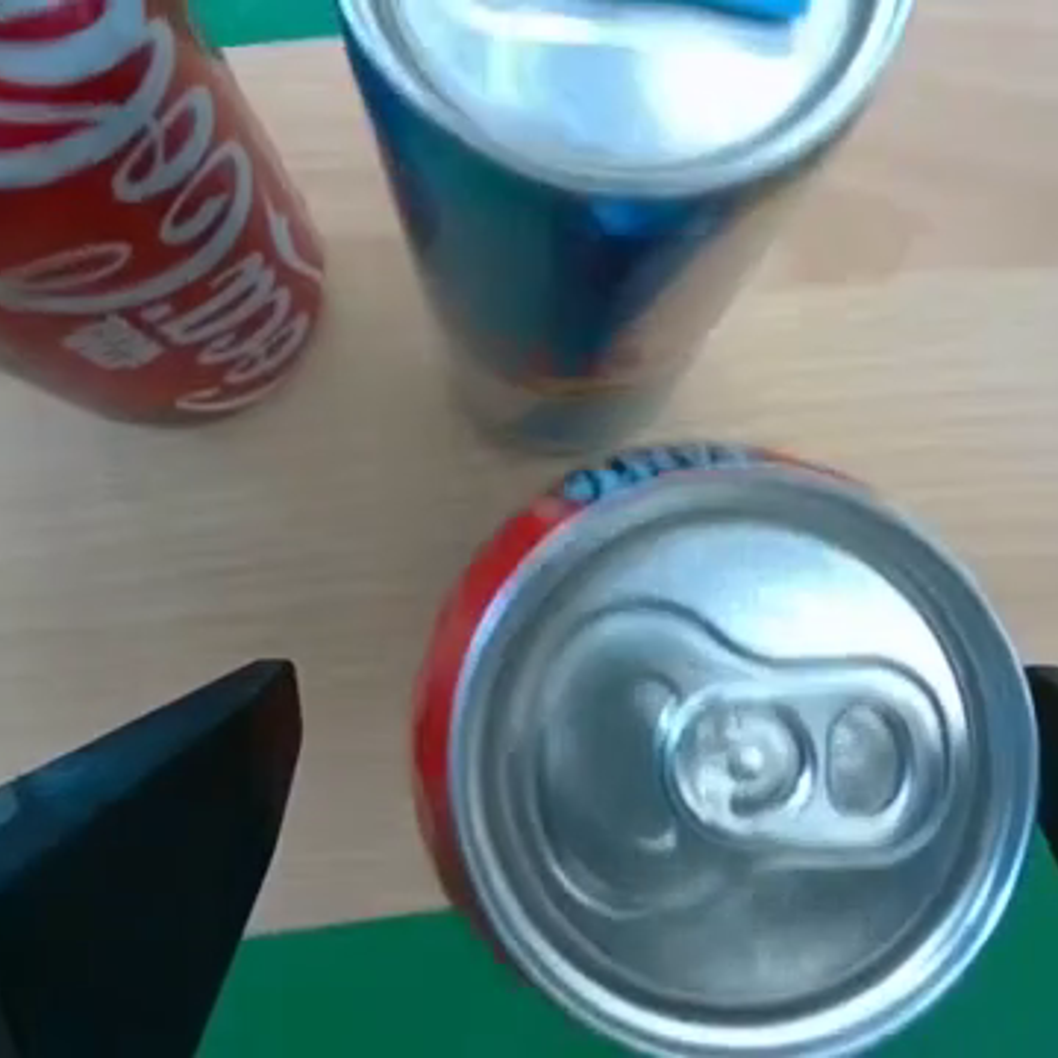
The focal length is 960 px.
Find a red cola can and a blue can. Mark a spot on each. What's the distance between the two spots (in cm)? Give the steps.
Red cola can: pixel (730, 759), depth: about 8.9 cm
Blue can: pixel (606, 130), depth: about 7.9 cm
Offset across the image: about 5.6 cm
Depth offset = 8.9 - 7.9 = 1.0 cm
Straight-line distance = sqrt(offset across the image^2 + depth offset^2) = sqrt(5.6^2 + 1.0^2) = 5.7 cm
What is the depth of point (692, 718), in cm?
8.9
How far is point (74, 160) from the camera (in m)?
0.103
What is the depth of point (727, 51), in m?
0.079
